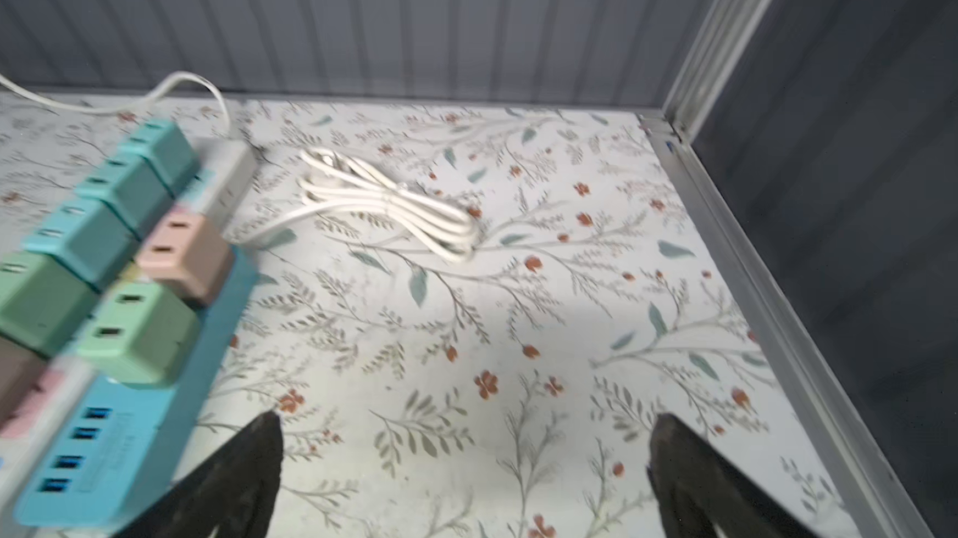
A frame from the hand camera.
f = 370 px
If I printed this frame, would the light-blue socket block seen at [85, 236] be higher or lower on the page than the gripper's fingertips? higher
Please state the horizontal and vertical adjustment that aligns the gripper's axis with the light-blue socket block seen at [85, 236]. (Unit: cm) left by 24.2 centimeters and down by 2.7 centimeters
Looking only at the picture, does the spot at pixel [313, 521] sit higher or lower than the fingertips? lower
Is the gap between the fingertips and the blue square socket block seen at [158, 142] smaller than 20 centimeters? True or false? false
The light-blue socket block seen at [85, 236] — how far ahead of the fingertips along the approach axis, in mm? approx. 149 millimeters
